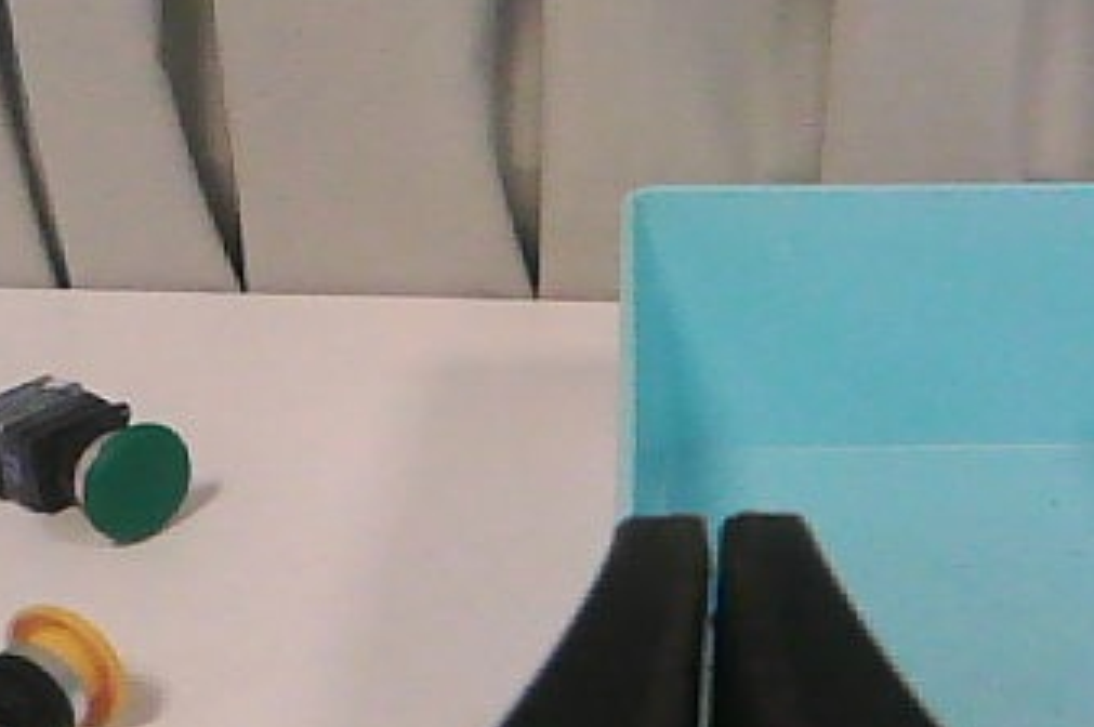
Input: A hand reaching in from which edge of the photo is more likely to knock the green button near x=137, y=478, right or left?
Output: left
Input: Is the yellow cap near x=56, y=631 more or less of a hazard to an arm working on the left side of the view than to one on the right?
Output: more
